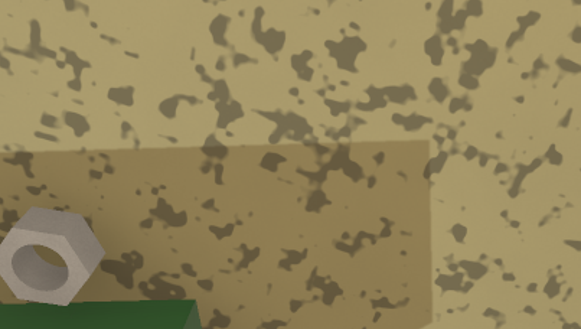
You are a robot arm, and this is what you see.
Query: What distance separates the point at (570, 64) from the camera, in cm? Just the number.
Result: 20.1
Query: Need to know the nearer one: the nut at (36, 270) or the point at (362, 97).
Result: point at (362, 97)
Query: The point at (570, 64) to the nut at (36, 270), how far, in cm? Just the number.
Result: 17.4
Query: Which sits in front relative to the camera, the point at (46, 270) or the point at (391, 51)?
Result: point at (391, 51)
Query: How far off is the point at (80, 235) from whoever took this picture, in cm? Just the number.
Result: 23.8
